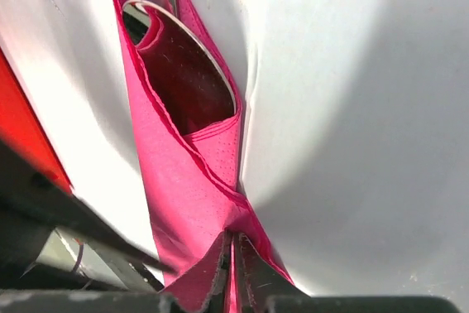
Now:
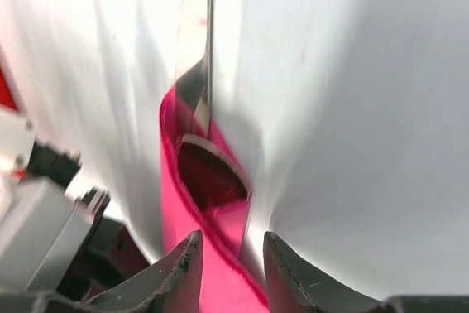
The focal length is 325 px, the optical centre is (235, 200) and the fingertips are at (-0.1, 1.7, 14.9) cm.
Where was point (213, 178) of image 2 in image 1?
[191, 82]
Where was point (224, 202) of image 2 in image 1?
[209, 122]
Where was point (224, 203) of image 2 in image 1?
[209, 123]
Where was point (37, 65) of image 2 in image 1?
out of view
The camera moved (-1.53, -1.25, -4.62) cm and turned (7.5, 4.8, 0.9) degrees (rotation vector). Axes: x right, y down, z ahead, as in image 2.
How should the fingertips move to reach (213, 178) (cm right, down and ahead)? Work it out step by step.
In image 1: (191, 82)
Lens distortion: small
Corrected for the turn = (191, 82) rotated by (-7.5, -4.8, -0.9) degrees = (164, 128)
Disparity in y = 128 - 178 = -50 px
Pixels from centre = 128 - 200 = -72 px
Depth = (focal length * move down - pixels from centre * move ahead) / disparity = (325 * (-1.25) - (-72) * (-4.62)) / (-50) = (-406.25 - 332.64) / (-50) = -738.89 / (-50) = 14.8 cm
Right of the camera = (x - centre x) * depth / focal length = (213 - 235) * 14.8 / 325 = -1.0 cm
Down from the camera = (y - centre y) * depth / focal length = (178 - 200) * 14.8 / 325 = -1.0 cm
From the fingertips = (right, down, depth) - fingertips = (-1.0, -1.0, 14.8) - (-0.1, 1.7, 14.9) = (-0.9, -2.7, -0.1) cm
Would closing now pinch that exact spot? no
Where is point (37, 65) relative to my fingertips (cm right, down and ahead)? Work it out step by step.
In image 1: out of view, so can't triangulate
Depth by eye: about 22.2 cm
Right of the camera: about -13.7 cm
Down from the camera: about -9.4 cm
From the fingertips = (right, down, depth) - fingertips = (-13.7, -9.4, 22.2) - (-0.1, 1.7, 14.9) = (-13.6, -11.1, 7.3) cm
Would closing now pinch that exact spot? no
